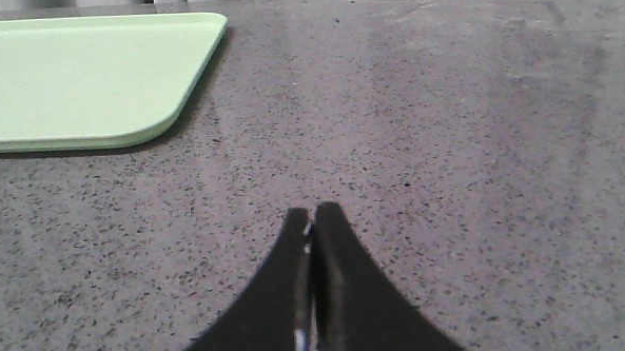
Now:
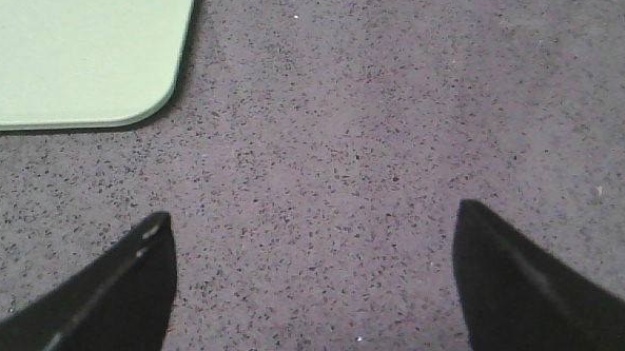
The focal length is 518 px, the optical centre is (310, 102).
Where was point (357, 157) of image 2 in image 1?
[365, 169]
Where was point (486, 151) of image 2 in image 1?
[505, 162]
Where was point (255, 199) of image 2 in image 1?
[251, 202]
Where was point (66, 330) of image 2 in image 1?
on the gripper
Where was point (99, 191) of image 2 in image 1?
[82, 199]
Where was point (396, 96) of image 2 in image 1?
[405, 124]
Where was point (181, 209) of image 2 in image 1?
[168, 211]
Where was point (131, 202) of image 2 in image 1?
[114, 207]
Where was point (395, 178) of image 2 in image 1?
[407, 184]
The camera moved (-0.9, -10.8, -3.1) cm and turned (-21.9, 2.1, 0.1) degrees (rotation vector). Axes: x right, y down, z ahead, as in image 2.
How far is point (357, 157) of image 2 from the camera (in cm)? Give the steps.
In image 1: (365, 169)
Lens distortion: small
Without the rotation = (365, 169) rotated by (21.9, -2.1, -0.1) degrees = (347, -32)
Disparity in y = -32 − 157 = -189 px
Pixels from centre = -32 − 102 = -134 px
Depth = (focal length × move down − pixels from centre × move ahead) ÷ disparity = (518 × (-10.8) − (-134) × (-3.1)) ÷ (-189) = (-5594.4 − 415.4) ÷ (-189) = -6009.8 ÷ (-189) = 31.8 cm
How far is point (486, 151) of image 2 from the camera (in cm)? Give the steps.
In image 1: (505, 162)
Lens distortion: small
Without the rotation = (505, 162) rotated by (21.9, -2.1, -0.1) degrees = (489, -39)
Disparity in y = -39 − 151 = -190 px
Pixels from centre = -39 − 102 = -141 px
Depth = (focal length × move down − pixels from centre × move ahead) ÷ disparity = (518 × (-10.8) − (-141) × (-3.1)) ÷ (-190) = (-5594.4 − 437.1) ÷ (-190) = -6031.5 ÷ (-190) = 31.7 cm
